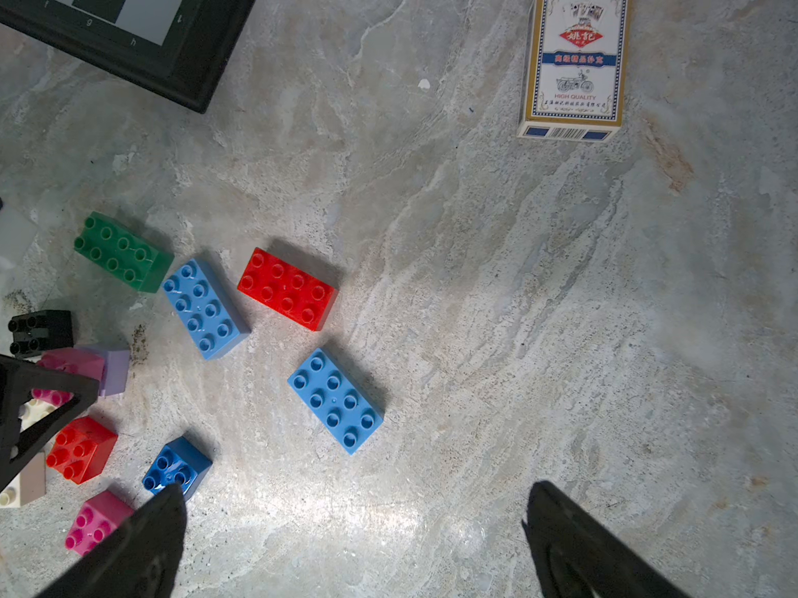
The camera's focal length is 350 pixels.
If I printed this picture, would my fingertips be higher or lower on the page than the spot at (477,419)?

lower

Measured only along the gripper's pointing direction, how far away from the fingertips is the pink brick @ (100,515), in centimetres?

9.1 cm

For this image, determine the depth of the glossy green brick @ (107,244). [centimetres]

25.4 cm

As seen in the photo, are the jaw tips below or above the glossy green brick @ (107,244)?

below

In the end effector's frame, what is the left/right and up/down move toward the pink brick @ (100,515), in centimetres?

17.8 cm to the left and 14.5 cm down

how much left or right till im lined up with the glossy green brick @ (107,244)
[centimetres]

18.1 cm to the left

